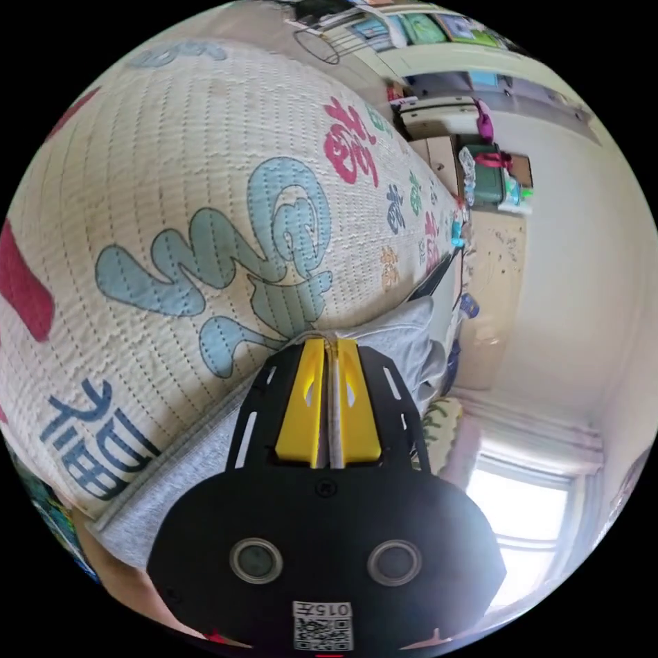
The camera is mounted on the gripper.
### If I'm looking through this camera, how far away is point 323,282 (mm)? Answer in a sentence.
Relative to the camera, point 323,282 sits at a depth of 236 millimetres.

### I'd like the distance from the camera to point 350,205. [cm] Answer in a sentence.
The z-distance from the camera to point 350,205 is 24.3 centimetres.

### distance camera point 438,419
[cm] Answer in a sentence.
The z-distance from the camera to point 438,419 is 148.3 centimetres.

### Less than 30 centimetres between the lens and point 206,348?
yes

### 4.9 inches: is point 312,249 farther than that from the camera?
yes

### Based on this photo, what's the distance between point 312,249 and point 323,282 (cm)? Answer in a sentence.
Measured point to point, point 312,249 and point 323,282 are 4.3 centimetres apart.

